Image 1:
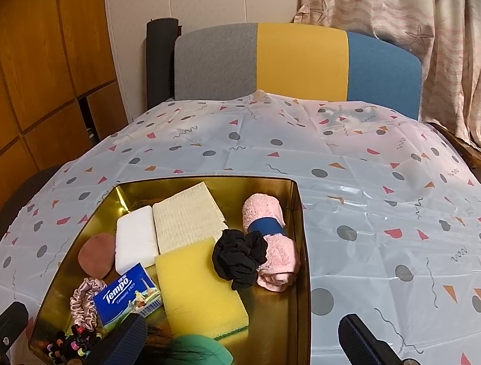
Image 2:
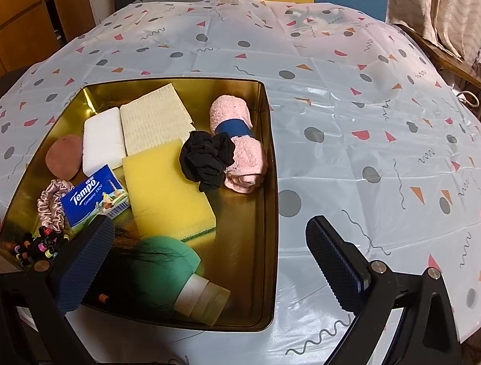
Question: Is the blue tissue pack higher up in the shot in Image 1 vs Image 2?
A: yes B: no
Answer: B

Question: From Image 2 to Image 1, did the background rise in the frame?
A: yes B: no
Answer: B

